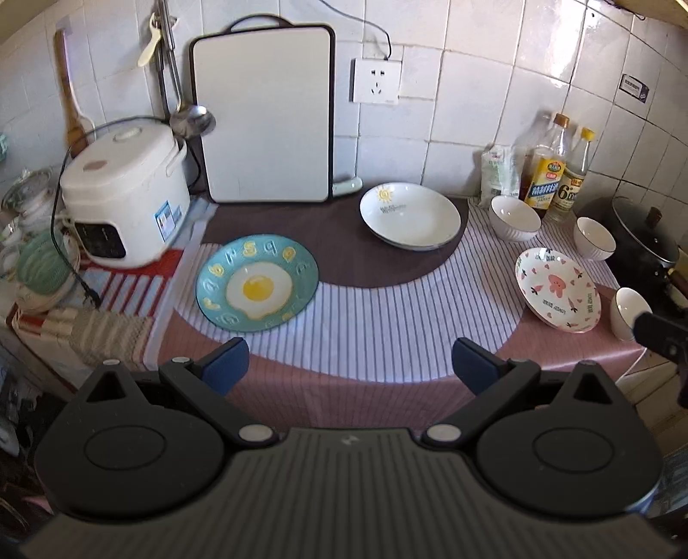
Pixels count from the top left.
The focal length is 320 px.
**Question:** In the actual world, the teal fried-egg plate at (257, 283) is how far from the pink patterned plate at (557, 289)?
**Answer:** 54.9cm.

**Question:** In the actual world, the cutting board at (263, 116) is how far from the white rice cooker at (125, 194)?
**Answer:** 29.1cm.

**Question:** In the actual world, the white sun plate at (410, 215) is how far from the bottles at (545, 176)?
**Answer:** 32.9cm.

**Question:** In the actual world, point (132, 243) is how far from point (88, 337)?
**Answer:** 19.0cm.

**Question:** In the actual world, point (124, 207) is how far from point (510, 177)?
**Answer:** 77.2cm.

**Question:** In the actual world, point (554, 100) is how far from point (421, 364)?
**Answer:** 61.6cm.

**Question:** Give the depth of the teal fried-egg plate at (257, 283) relative to the camera.
**Answer:** 51.2cm.

**Question:** In terms of distance to the camera, which is greater: the white sun plate at (410, 215) or the pink patterned plate at (557, 289)?
**Answer:** The white sun plate.

